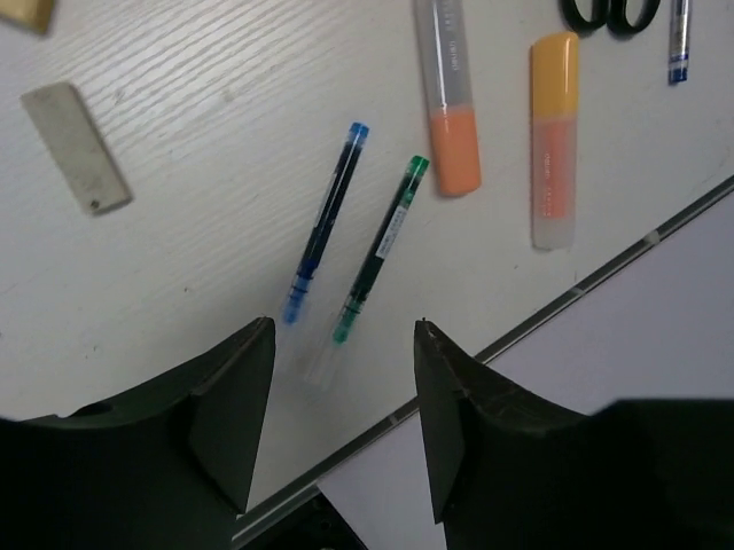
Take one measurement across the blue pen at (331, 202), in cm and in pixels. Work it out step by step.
Actual span ≈ 11.3 cm
Opposite edges: (286, 323), (361, 124)
Span in the image = √((361 - 286)² + (323 - 124)²) = 213 px
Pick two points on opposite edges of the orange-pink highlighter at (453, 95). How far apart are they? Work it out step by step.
Actual span ≈ 2.3 cm
Opposite edges: (427, 99), (470, 93)
Span in the image = √((470 - 427)² + (99 - 93)²) = 43 px
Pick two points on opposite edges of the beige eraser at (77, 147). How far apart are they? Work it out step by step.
Actual span ≈ 2.3 cm
Opposite edges: (54, 160), (100, 135)
Span in the image = √((100 - 54)² + (160 - 135)²) = 52 px
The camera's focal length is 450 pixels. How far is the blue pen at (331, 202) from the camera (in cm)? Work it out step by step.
Distance = focal length · actual span / span in the image = 450 · 11.3 / 213 = 23.9 cm
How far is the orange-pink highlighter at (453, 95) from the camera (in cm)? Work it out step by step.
Distance = focal length · actual span / span in the image = 450 · 2.3 / 43 = 24.1 cm
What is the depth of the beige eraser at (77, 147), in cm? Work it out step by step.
Distance = focal length · actual span / span in the image = 450 · 2.3 / 52 = 19.9 cm
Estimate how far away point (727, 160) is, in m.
0.30
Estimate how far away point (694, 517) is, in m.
0.03
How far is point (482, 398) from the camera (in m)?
0.08
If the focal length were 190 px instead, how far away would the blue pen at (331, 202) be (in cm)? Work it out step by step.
Distance = focal length · actual span / span in the image = 190 · 11.3 / 213 = 10.1 cm
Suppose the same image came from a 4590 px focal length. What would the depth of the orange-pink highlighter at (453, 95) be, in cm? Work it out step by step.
Distance = focal length · actual span / span in the image = 4590 · 2.3 / 43 = 245.5 cm
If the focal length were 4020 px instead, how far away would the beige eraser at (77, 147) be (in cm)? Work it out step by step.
Distance = focal length · actual span / span in the image = 4020 · 2.3 / 52 = 177.8 cm
